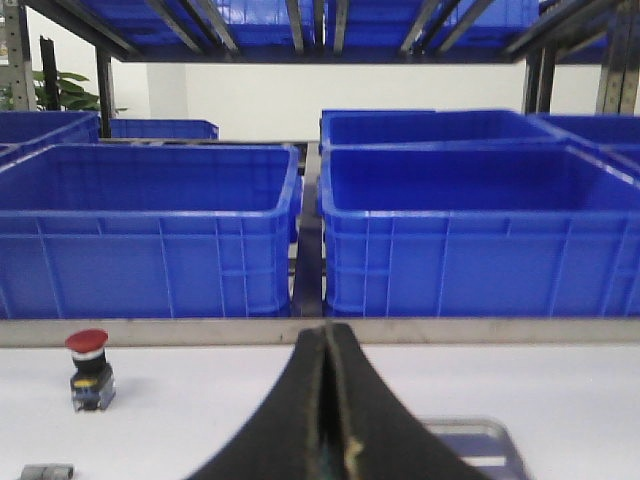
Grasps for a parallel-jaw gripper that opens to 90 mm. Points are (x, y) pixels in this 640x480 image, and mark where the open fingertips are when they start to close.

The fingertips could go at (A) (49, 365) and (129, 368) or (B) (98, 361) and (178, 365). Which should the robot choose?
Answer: A

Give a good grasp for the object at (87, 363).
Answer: [[58, 374], [122, 357]]

